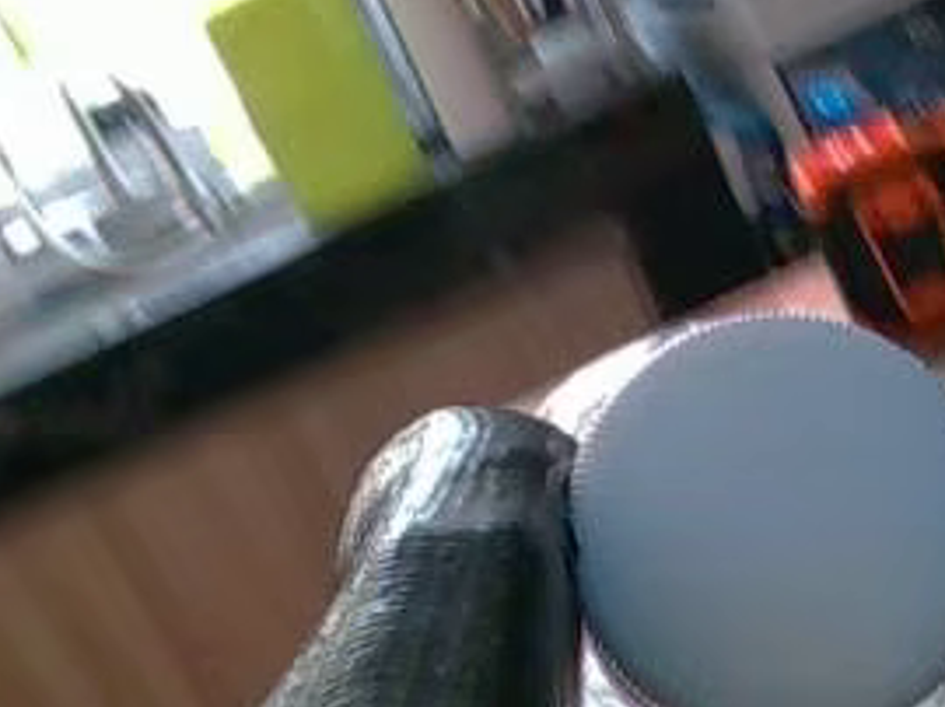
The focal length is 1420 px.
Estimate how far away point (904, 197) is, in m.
0.628
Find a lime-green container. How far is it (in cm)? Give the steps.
Pixel: (295, 47)
Edges: (246, 106), (378, 59)
Apparent size = sqrt((378 - 246)^2 + (106 - 59)^2) = 140 px
True size: about 11.1 cm
Depth = focal length * true size / apparent size = 1420 * 11.1 / 140 = 112.6 cm
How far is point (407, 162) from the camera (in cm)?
115.5
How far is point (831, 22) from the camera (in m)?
0.997
